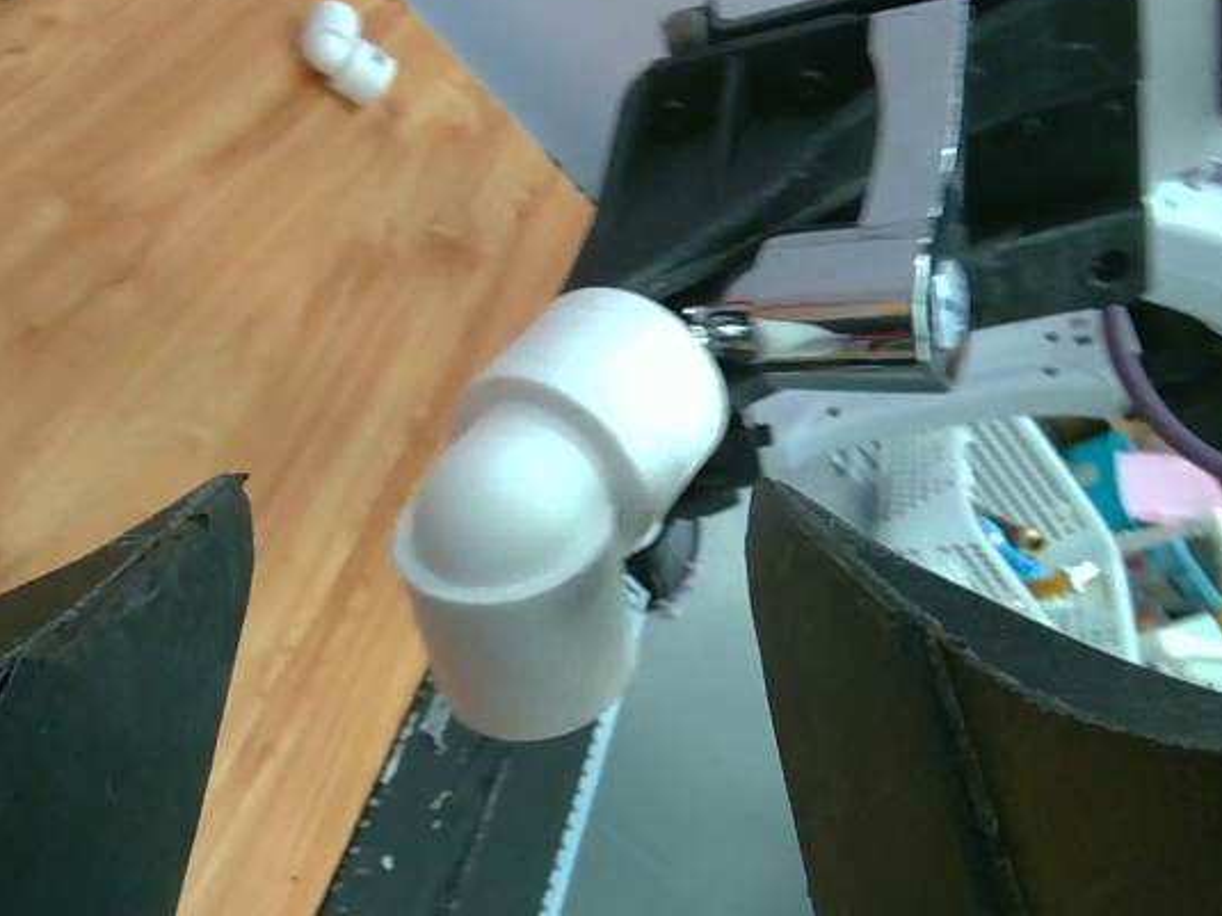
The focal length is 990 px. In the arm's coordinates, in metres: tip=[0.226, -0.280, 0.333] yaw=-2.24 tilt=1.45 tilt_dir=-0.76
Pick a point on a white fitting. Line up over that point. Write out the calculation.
White fitting: pixel (592, 414)
Spot straight below the gripper: (497, 492)
Error right in the image ≈ 0.004 m
Error up in the image ≈ 0.007 m
Image right, in the arm's axes = (cos(yaw), sin(yaw)) = (cos(-2.24), sin(-2.24)) = (-0.620, -0.784)
Image up, in the arm's axes = (-sin(yaw), cos(yaw)) = (0.784, -0.620)
Move = error right * image right + error up * image up = 0.004 * (-0.620, -0.784) + 0.007 * (0.784, -0.620) = (0.003, -0.007) m
New position = tip + move = (0.226, -0.280) + (0.003, -0.007) = (0.229, -0.287) m
Distance to move = sqrt(0.003^2 + (-0.007)^2) = 0.008 m
Lined up before moving (within 0.02 m)? 0.008 < 0.02, so yes
